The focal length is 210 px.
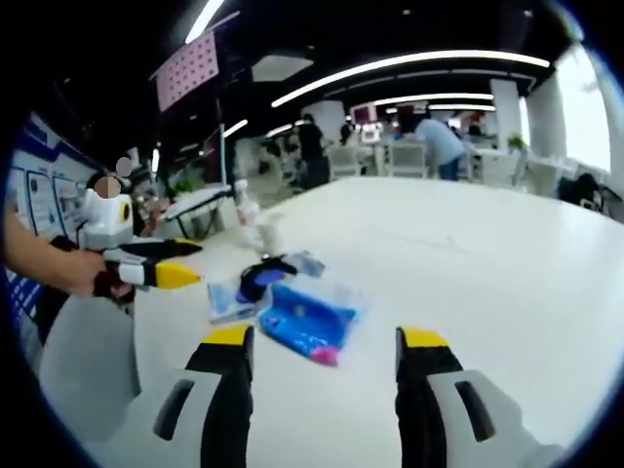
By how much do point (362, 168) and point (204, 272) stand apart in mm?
2908

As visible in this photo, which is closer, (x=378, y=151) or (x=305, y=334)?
(x=305, y=334)

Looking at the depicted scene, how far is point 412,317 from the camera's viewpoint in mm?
241

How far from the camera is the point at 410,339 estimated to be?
0.082 metres

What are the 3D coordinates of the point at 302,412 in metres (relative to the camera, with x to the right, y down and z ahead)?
(-0.019, 0.178, 0.152)

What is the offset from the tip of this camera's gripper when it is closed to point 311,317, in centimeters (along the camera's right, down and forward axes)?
(-2.5, 4.9, 12.8)

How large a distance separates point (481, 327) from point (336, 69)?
4.688 m

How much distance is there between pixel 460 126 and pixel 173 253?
5.870 metres

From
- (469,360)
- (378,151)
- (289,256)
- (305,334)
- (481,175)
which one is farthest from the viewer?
(378,151)

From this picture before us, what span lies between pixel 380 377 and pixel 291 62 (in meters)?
3.727

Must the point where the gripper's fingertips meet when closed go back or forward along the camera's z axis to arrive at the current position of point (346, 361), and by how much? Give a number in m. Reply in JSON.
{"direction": "forward", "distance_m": 0.078}

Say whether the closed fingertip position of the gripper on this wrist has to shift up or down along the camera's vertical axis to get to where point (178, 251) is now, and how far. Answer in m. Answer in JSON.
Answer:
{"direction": "up", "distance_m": 0.034}

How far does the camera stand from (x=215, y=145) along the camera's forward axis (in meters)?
0.685

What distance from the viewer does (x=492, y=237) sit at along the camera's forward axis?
1.142ft

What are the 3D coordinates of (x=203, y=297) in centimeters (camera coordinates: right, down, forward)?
(-24.2, 12.4, 35.9)

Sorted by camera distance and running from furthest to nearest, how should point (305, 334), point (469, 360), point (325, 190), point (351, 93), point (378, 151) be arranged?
point (351, 93)
point (378, 151)
point (325, 190)
point (305, 334)
point (469, 360)

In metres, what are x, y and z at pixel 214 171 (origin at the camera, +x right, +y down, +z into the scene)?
(-0.438, -0.272, 0.737)

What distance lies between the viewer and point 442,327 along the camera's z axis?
212mm

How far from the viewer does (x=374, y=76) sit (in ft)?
12.900

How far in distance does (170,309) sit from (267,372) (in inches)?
11.28

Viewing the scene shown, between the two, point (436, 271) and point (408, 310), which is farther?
point (436, 271)

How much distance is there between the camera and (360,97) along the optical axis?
14.784ft

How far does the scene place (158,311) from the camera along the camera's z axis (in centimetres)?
32.6

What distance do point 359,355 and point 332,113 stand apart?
575.0cm

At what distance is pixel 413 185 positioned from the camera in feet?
2.665

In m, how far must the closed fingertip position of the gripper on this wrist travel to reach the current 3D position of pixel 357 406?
0.117

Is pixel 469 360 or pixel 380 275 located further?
pixel 380 275
